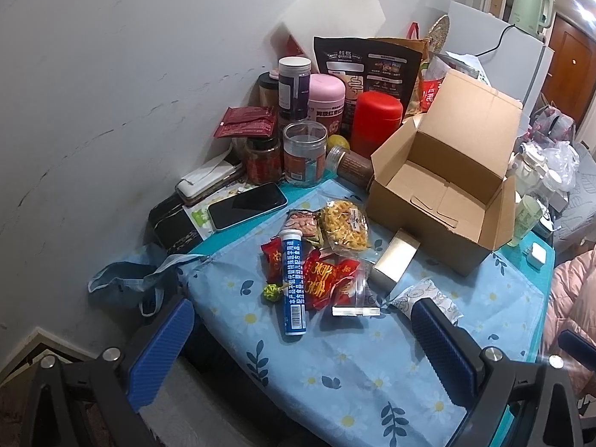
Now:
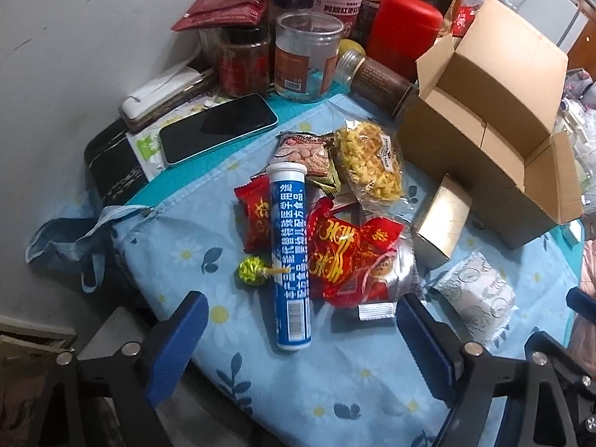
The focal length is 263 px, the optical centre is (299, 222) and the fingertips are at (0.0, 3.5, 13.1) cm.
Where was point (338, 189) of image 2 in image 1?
[321, 244]
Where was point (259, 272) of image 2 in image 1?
[276, 290]
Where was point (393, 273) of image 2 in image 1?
[353, 289]
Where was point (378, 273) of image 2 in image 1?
[344, 289]
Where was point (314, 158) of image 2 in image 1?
[307, 226]
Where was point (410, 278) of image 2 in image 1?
[364, 292]
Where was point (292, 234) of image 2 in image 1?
[294, 268]
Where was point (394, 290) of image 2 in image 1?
[354, 299]
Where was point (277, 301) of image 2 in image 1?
[285, 306]
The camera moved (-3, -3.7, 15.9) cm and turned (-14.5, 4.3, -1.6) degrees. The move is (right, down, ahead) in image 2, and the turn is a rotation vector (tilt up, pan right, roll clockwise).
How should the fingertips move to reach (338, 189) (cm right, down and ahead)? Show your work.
Same point in image 1: (321, 244)
Lens distortion: small
With the camera's turn undone = (321, 244) rotated by (14.5, -4.3, 1.6) degrees = (302, 177)
Shift in x = 302 - 338 = -36 px
Pixels from centre = 302 - 299 = 3 px
Depth = (focal length * move right - pixels from centre * move ahead) / shift = (263 * (-3) - 3 * 15.9) / (-36) = (-789 - 47.7) / (-36) = -836.7 / (-36) = 23.2 cm
Right of the camera = (x - centre x) * depth / focal length = (338 - 299) * 23.2 / 263 = 3.4 cm
Down from the camera = (y - centre y) * depth / focal length = (189 - 222) * 23.2 / 263 = -2.9 cm
From the fingertips = (right, down, depth) - fingertips = (3.4, -2.9, 23.2) - (0.0, 3.5, 13.1) = (3.4, -6.4, 10.1) cm
Is that point where the fingertips would close? no
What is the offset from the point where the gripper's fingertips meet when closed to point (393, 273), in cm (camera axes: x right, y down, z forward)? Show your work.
Same point in image 1: (353, 289)
Lens distortion: small
With the camera's turn undone = (353, 289) rotated by (14.5, -4.3, 1.6) degrees = (330, 222)
Shift in x = 330 - 393 = -63 px
Pixels from centre = 330 - 299 = 31 px
Depth = (focal length * move right - pixels from centre * move ahead) / shift = (263 * (-3) - 31 * 15.9) / (-63) = (-789 - 492.9) / (-63) = -1281.9 / (-63) = 20.3 cm
Right of the camera: about 7.7 cm
Down from the camera: about 4.2 cm
From the fingertips = (right, down, depth) - fingertips = (7.7, 4.2, 20.3) - (0.0, 3.5, 13.1) = (7.7, 0.7, 7.2) cm
Is that point where the fingertips would close? no
